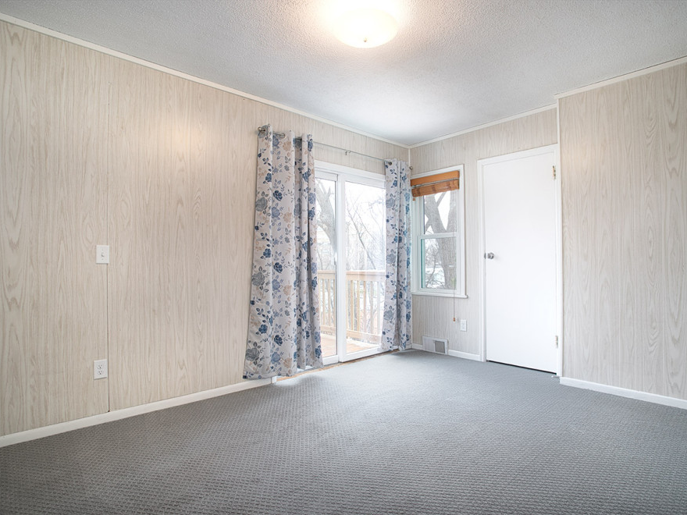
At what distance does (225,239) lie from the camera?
10.3ft

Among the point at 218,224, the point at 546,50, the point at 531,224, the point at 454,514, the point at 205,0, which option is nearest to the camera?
the point at 454,514

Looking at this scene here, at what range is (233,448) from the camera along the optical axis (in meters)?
2.21

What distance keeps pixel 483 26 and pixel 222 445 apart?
9.23 ft

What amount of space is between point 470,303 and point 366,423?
2.10 metres

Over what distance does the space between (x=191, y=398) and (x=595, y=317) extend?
10.2ft

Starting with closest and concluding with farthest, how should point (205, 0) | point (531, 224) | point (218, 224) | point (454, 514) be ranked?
point (454, 514) < point (205, 0) < point (218, 224) < point (531, 224)

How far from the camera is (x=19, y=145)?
2.30 meters

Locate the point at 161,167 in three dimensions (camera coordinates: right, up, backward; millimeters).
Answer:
(-1262, 627, -2839)

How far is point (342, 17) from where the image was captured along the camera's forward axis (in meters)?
2.16

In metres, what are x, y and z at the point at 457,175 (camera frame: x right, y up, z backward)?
(1.21, 0.86, -4.27)

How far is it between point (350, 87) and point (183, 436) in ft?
8.84

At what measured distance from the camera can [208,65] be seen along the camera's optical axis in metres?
2.82

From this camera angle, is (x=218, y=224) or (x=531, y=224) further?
(x=531, y=224)

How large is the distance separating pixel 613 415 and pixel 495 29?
2.53 metres

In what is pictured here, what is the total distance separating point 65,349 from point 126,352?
34cm

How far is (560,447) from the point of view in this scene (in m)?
2.16

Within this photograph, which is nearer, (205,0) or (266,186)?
(205,0)

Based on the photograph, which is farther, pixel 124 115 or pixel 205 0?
pixel 124 115

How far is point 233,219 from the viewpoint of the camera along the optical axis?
126 inches

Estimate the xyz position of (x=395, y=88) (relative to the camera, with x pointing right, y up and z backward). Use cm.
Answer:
(41, 133, -319)

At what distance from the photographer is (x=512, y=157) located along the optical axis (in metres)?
3.83

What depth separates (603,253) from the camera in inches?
121
